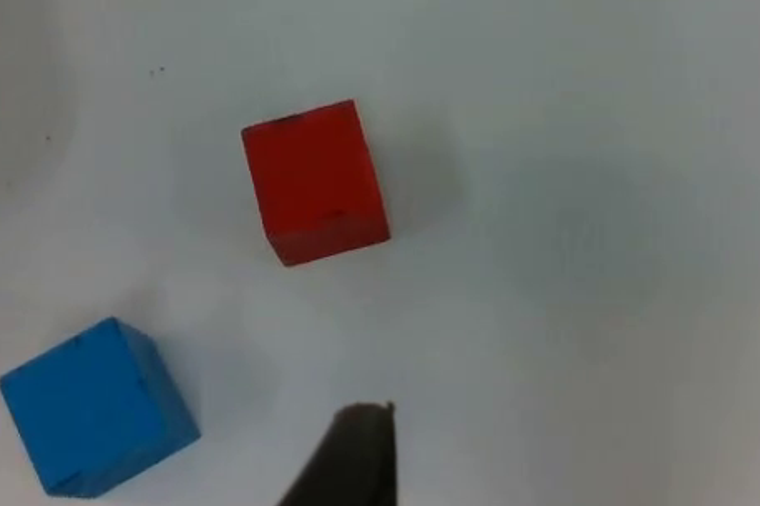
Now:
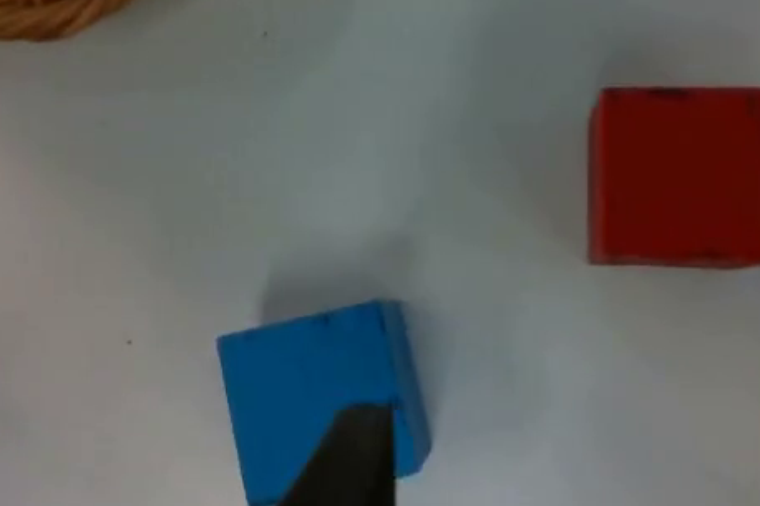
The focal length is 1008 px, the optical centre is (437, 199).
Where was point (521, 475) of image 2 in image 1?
[274, 435]
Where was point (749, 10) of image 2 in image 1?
[354, 69]
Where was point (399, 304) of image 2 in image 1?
[153, 339]
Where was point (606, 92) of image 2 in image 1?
[244, 131]
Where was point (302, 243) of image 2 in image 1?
[69, 317]
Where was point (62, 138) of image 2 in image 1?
out of view
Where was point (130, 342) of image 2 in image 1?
out of view
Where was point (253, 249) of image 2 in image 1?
[31, 334]
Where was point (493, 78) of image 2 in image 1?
[187, 161]
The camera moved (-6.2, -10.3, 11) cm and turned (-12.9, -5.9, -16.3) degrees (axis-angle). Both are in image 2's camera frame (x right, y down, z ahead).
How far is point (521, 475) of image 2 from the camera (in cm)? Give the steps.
In image 1: (274, 435)
Lens distortion: small
With the camera's turn undone = (274, 435) rotated by (12.9, 5.9, 16.3) degrees = (355, 167)
Parallax in y = 167 - 475 = -308 px
Pixels from centre = 167 - 199 = -32 px
Depth = (focal length * move down - pixels from centre * move ahead) / parallax = (1008 * (-10.3) - (-32) * 11) / (-308) = (-10382.4 - (-352)) / (-308) = -10030.4 / (-308) = 32.6 cm
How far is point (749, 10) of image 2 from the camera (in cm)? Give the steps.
In image 1: (354, 69)
Lens distortion: small
With the camera's turn undone = (354, 69) rotated by (12.9, 5.9, 16.3) degrees = (531, -174)
Parallax in x = 531 - 749 = -218 px
Pixels from centre = 531 - 437 = 94 px
Depth = (focal length * move right - pixels from centre * move ahead) / parallax = (1008 * (-6.2) - 94 * 11) / (-218) = (-6249.6 - 1034) / (-218) = -7283.6 / (-218) = 33.4 cm
